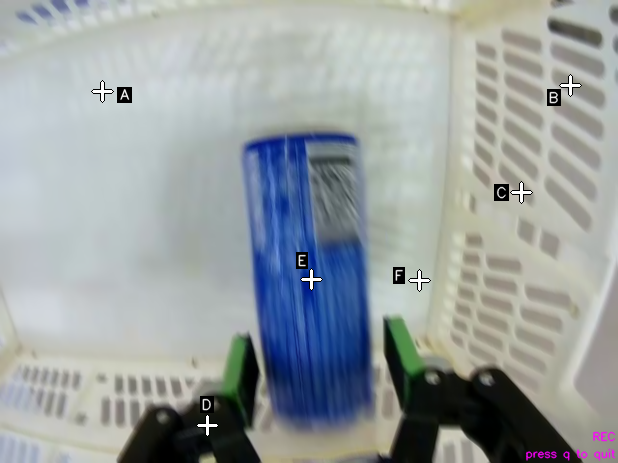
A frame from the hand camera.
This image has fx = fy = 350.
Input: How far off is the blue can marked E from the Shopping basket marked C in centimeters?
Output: 11.0 cm
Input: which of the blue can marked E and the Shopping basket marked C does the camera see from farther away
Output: the Shopping basket
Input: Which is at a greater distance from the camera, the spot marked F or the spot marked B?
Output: the spot marked F
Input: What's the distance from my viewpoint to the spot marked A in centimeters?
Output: 16.9 cm
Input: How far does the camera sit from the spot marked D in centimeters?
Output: 9.1 cm
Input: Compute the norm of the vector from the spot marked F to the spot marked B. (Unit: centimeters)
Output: 16.8 cm
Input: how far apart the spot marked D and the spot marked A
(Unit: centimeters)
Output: 19.3 cm
